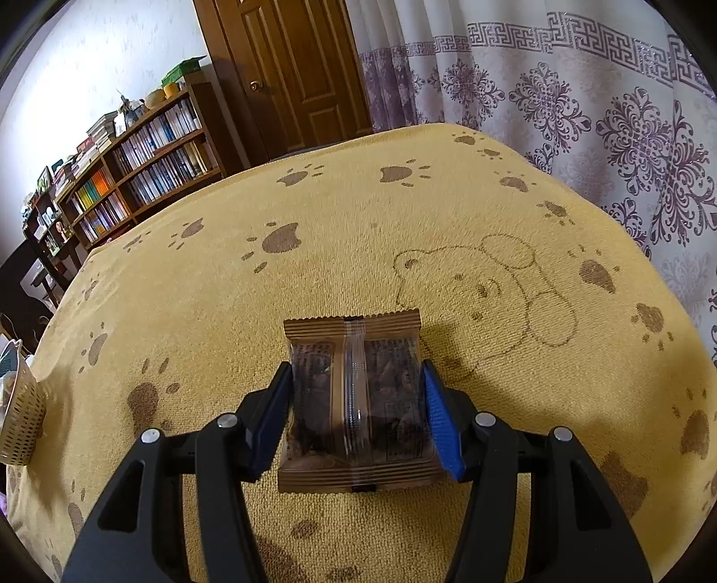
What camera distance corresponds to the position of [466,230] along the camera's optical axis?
0.619 ft

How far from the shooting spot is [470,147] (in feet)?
0.971

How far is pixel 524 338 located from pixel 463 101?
0.720 metres

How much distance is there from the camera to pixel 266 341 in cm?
15.8

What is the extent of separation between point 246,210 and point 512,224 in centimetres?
27.4

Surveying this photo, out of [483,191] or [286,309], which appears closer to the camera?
[286,309]

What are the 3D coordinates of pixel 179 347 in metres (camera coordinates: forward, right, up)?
(0.170, -0.131, -0.038)

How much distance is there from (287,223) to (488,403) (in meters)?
0.219

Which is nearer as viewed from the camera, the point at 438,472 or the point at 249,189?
the point at 438,472

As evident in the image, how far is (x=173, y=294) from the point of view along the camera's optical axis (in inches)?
8.56

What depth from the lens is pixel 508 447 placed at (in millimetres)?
60

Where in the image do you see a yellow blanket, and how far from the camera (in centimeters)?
[340, 233], 21.7 centimeters

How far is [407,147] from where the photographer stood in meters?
0.323

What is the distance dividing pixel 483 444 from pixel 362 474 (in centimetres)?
4.6

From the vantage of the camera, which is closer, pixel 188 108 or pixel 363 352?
pixel 363 352

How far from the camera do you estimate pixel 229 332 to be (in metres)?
0.170

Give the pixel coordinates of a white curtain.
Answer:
(582, 103)

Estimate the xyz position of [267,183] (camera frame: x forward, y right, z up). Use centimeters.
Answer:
(33.3, -11.9, 14.9)

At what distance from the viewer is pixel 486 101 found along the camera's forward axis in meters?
0.366
